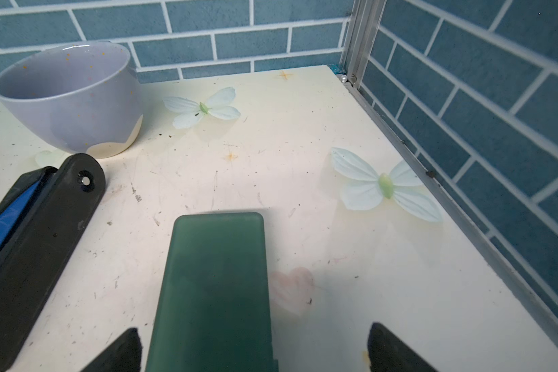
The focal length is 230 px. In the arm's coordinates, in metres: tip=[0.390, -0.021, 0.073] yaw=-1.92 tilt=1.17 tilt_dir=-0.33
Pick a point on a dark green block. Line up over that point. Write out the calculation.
Dark green block: pixel (210, 353)
Spot straight below the gripper: (250, 351)
Error right in the image ≈ -0.021 m
Error up in the image ≈ -0.001 m
Image right, in the arm's axes = (cos(yaw), sin(yaw)) = (cos(-1.92), sin(-1.92)) = (-0.342, -0.940)
Image up, in the arm's axes = (-sin(yaw), cos(yaw)) = (0.940, -0.342)
Move = error right * image right + error up * image up = -0.021 * (-0.342, -0.940) + (-0.001) * (0.940, -0.342) = (0.006, 0.020) m
Target = tip + move = (0.390, -0.021) + (0.006, 0.020) = (0.396, -0.001) m
Length of the move = sqrt(0.006^2 + 0.020^2) = 0.021 m
Lined up already (within 0.02 m)? 0.021 >= 0.02, so no
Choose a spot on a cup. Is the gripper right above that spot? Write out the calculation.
Cup: pixel (74, 110)
Spot straight below the gripper: (250, 351)
Error right in the image ≈ -0.146 m
Error up in the image ≈ 0.162 m
Image right, in the arm's axes = (cos(yaw), sin(yaw)) = (cos(-1.92), sin(-1.92)) = (-0.342, -0.940)
Image up, in the arm's axes = (-sin(yaw), cos(yaw)) = (0.940, -0.342)
Move = error right * image right + error up * image up = -0.146 * (-0.342, -0.940) + 0.162 * (0.940, -0.342) = (0.202, 0.082) m
Target = tip + move = (0.390, -0.021) + (0.202, 0.082) = (0.592, 0.061) m
Length of the move = sqrt(0.202^2 + 0.082^2) = 0.218 m
Lined up (within 0.02 m)? 0.218 >= 0.02, so no
